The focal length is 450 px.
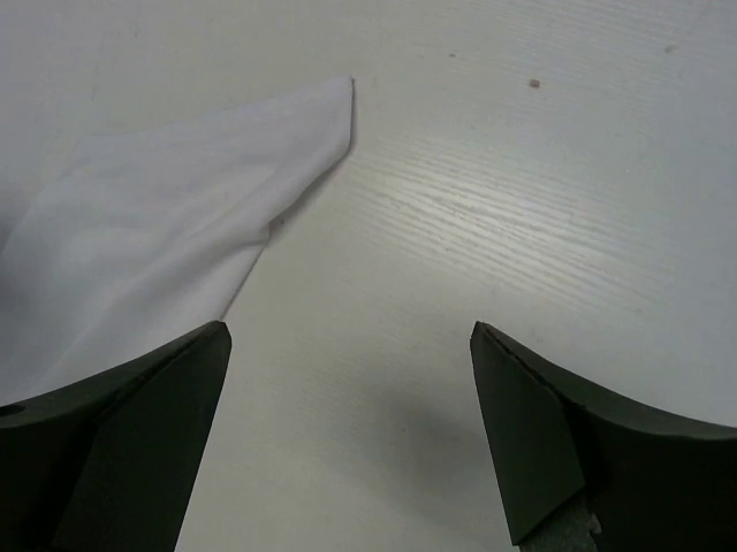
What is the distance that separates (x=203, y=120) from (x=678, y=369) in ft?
1.156

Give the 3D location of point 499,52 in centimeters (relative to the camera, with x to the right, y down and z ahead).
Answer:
(8.1, -14.3, 27.7)

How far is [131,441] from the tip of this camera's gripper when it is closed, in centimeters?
7.5

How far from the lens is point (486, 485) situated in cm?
27.6

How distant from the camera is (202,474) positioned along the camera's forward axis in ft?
1.094

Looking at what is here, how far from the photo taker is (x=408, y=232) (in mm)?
291

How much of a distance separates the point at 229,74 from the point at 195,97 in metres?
0.033

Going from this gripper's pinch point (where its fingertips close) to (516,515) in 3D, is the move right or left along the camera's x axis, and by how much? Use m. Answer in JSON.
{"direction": "right", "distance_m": 0.042}

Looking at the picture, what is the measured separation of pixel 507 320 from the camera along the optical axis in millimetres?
273

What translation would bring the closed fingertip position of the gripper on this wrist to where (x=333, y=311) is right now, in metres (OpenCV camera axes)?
(-0.018, 0.002, 0.156)

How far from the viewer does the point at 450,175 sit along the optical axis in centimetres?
28.4

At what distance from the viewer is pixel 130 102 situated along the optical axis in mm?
355

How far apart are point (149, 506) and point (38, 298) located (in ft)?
1.218

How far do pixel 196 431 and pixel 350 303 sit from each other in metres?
0.186

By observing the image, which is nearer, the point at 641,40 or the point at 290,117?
the point at 641,40

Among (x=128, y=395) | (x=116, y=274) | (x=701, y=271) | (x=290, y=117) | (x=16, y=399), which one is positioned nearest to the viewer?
(x=128, y=395)

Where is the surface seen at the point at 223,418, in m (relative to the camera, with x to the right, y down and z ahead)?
(-0.106, 0.099, 0.328)

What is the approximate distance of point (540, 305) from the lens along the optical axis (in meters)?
0.268

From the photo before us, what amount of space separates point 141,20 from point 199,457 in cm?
36.9

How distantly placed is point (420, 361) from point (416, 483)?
0.259 feet

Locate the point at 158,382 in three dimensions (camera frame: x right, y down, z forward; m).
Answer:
(-0.046, 0.022, 0.099)

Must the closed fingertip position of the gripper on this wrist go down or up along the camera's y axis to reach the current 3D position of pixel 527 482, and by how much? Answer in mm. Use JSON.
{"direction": "down", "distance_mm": 28}

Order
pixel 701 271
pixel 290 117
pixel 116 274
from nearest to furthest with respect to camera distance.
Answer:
pixel 701 271 < pixel 290 117 < pixel 116 274

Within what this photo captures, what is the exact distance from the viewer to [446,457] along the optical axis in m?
0.283

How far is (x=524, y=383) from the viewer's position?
4.00 inches

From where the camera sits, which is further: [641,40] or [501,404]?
[641,40]

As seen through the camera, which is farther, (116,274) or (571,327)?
(116,274)
